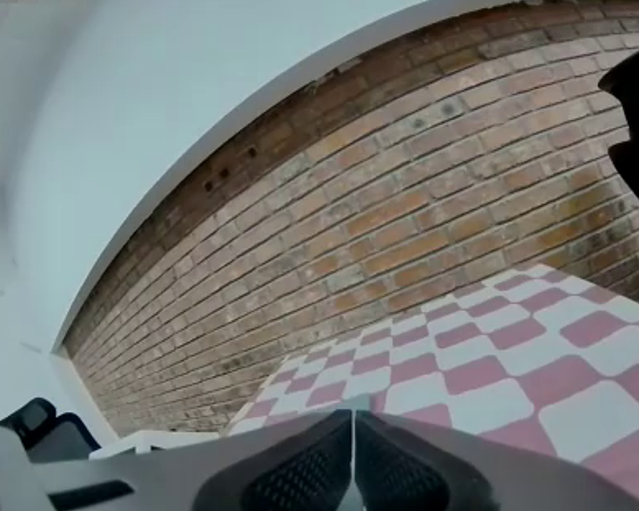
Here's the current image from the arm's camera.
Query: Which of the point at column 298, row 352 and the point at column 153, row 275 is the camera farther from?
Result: point at column 153, row 275
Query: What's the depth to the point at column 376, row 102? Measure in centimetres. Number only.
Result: 60.2
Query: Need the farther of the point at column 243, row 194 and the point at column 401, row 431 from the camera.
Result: point at column 243, row 194
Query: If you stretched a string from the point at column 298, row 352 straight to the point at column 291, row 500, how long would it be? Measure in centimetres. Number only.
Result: 74.6
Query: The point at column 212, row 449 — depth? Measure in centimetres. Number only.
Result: 6.3
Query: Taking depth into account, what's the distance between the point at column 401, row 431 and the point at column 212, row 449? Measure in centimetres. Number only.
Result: 6.6
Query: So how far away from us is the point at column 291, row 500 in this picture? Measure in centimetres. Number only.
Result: 5.7
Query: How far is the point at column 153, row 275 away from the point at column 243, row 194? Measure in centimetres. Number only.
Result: 56.9
